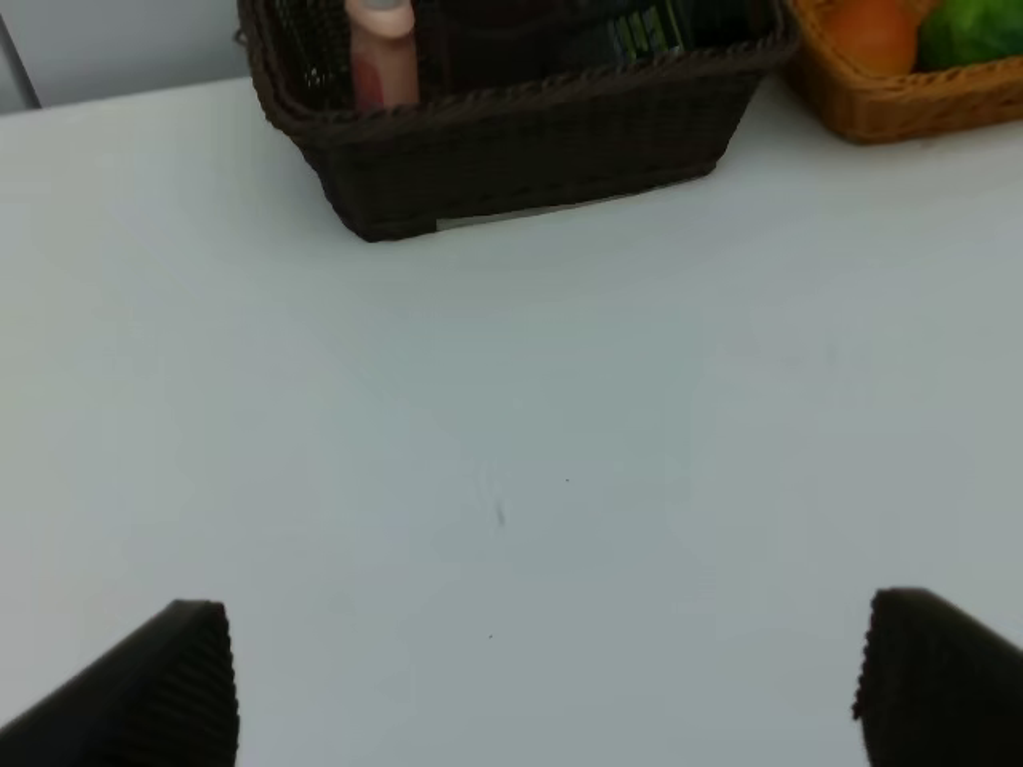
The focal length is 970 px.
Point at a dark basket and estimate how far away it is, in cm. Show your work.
Location: (526, 151)
Edge pixels: (269, 120), (739, 120)
Size in the image = 739 - 269 = 470 px
Real size: about 26.7 cm
Distance = focal length * real size / size in the image = 970 * 26.7 / 470 = 55.1 cm
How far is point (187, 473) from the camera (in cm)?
47.0
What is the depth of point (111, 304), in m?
0.533
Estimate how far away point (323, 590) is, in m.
0.436
